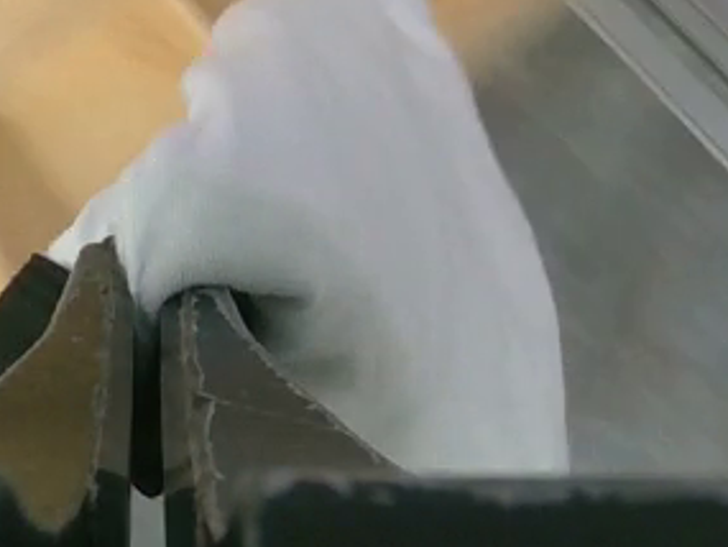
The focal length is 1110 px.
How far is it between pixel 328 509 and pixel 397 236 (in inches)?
4.30

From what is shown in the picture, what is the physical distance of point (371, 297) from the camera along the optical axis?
5.50 inches

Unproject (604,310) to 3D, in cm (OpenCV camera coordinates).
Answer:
(7.6, 1.1, 38.3)

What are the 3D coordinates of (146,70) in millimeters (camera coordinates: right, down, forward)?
(-76, -71, 376)

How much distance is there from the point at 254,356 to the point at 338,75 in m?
0.053

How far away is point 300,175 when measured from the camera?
13.6 cm

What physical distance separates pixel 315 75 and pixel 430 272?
0.029 m

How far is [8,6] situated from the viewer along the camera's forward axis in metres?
0.376

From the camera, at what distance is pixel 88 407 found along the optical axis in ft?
0.293

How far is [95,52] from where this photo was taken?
15.03 inches

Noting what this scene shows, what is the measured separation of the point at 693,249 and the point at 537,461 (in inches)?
9.64

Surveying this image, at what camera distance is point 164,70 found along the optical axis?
0.375 metres

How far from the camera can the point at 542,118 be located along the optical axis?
1.300 feet

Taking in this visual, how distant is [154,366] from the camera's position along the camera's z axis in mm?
107

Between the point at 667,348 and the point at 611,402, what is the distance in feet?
0.081

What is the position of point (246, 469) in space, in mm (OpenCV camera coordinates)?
(-8, 13, 78)

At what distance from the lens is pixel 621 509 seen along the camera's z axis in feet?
0.119
